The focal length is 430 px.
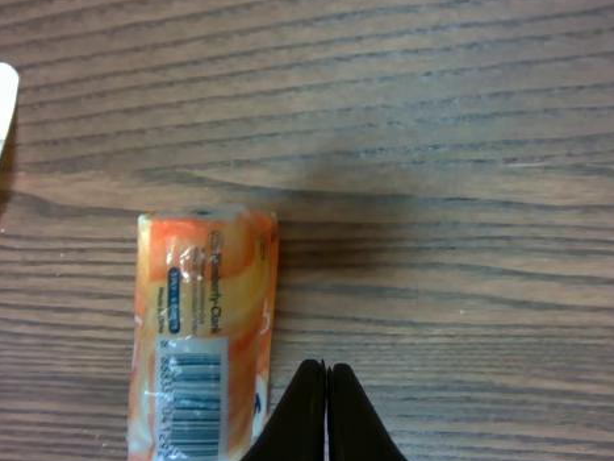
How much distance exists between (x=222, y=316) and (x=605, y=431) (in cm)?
13.2

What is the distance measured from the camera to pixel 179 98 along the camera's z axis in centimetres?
14.6

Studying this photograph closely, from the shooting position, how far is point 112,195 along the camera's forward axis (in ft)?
0.495

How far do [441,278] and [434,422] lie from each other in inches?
1.92

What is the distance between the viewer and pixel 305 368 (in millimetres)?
89

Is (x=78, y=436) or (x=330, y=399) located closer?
(x=330, y=399)

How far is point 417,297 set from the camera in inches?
5.50

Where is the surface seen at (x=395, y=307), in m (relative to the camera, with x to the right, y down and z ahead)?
(0.029, 0.026, 0.141)

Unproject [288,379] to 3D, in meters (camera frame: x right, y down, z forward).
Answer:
(-0.006, 0.051, 0.147)

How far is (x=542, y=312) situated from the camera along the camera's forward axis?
0.135 m

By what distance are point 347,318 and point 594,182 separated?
91 millimetres

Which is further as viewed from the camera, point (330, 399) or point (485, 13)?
point (485, 13)

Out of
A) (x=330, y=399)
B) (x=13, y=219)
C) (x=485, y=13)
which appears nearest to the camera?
(x=330, y=399)

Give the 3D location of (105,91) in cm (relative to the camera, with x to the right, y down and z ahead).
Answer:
(-6.9, -4.8, 14.9)

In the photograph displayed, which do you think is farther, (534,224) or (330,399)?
(534,224)

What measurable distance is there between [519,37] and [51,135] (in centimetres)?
16.1

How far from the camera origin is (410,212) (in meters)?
0.138

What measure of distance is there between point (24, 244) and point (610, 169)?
20.0 cm

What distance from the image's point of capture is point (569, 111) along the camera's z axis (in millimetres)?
130

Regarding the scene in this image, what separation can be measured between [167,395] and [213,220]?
0.039m

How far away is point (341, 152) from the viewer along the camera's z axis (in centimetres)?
14.0

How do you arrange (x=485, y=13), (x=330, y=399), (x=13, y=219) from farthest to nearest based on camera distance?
1. (x=13, y=219)
2. (x=485, y=13)
3. (x=330, y=399)

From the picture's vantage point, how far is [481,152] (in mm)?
134
